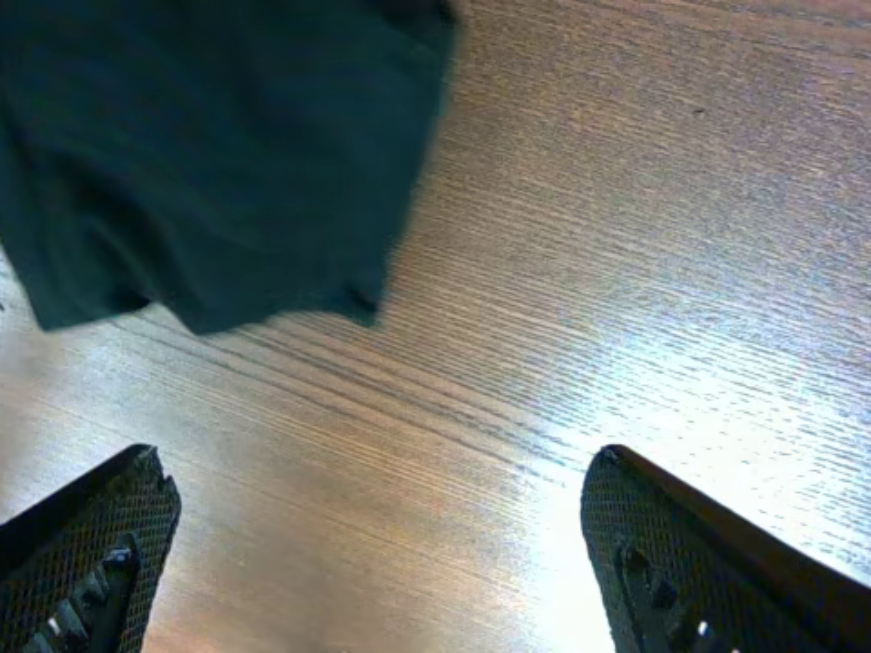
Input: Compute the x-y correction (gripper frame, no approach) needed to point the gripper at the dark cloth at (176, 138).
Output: left by 7.1 cm / up by 4.5 cm
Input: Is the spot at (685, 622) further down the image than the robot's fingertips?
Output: yes
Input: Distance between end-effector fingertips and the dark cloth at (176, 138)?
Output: about 16.6 cm
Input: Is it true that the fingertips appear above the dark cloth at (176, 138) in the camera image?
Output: no
